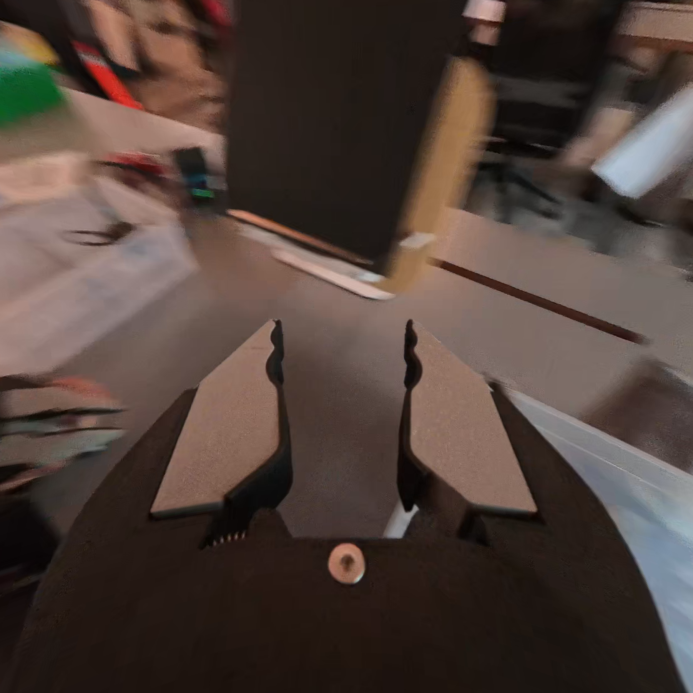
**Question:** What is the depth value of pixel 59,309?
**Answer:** 401 mm

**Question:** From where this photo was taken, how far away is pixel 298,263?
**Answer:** 537 mm

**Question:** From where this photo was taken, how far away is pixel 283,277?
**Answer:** 523 mm

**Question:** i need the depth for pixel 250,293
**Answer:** 504 mm

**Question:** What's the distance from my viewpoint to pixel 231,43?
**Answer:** 385 mm

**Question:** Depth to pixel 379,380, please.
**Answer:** 406 mm

